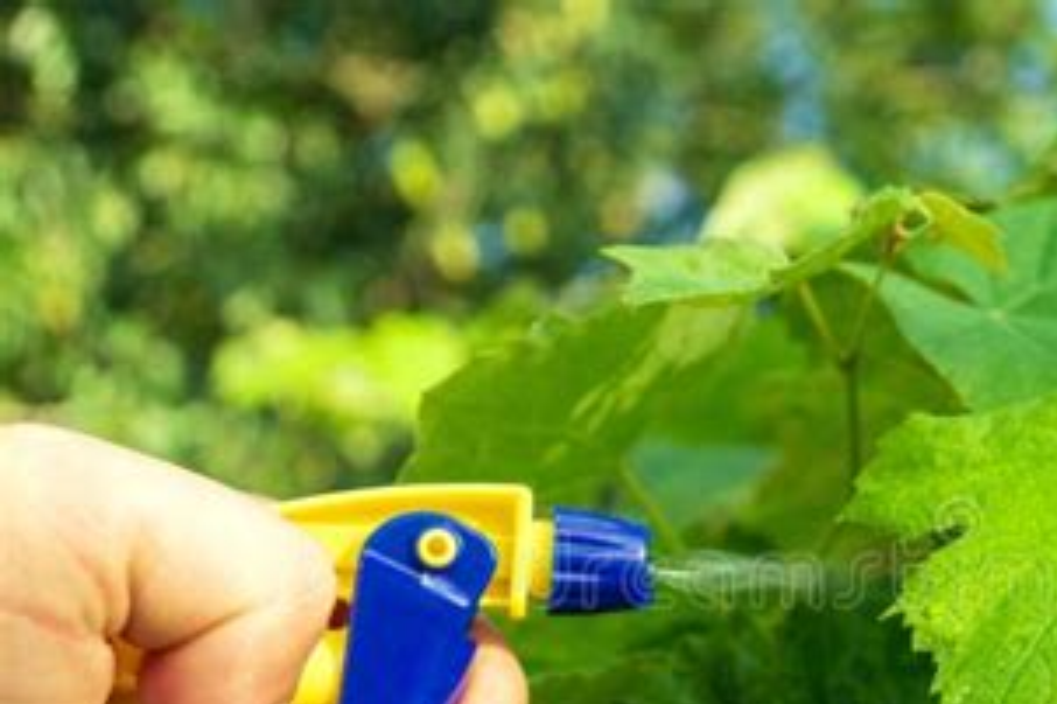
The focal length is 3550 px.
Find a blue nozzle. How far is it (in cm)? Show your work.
Position in the image: (600, 562)
Endpoints: (554, 509), (642, 607)
Size in the image = √((642 − 554)² + (607 − 509)²) = 132 px
True size ≈ 2.0 cm
Depth = focal length × true size / size in the image = 3550 × 2.0 / 132 = 53.8 cm
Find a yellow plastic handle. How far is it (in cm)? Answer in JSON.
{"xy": [341, 530], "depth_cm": 54.2}
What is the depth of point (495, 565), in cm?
54.1
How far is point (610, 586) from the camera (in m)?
0.554
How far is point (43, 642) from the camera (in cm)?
50.2
